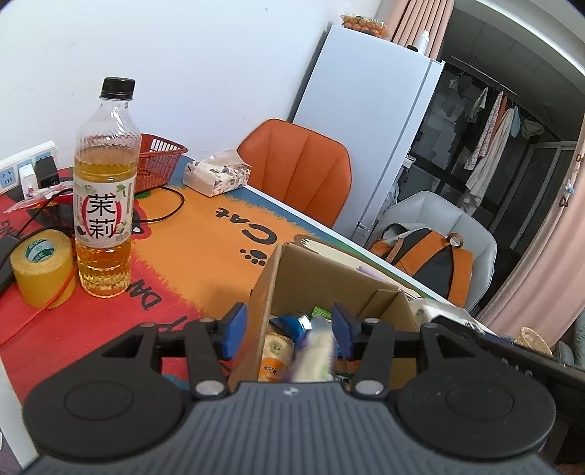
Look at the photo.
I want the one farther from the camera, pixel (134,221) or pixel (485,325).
Pixel (485,325)
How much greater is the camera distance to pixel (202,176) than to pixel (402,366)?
0.306 m
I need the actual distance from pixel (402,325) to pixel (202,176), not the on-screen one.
0.457 m
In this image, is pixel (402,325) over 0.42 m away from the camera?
Nope
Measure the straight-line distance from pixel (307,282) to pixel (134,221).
0.279 m
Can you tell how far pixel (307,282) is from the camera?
0.292 m
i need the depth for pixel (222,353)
0.095 m
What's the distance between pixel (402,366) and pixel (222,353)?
0.192 m
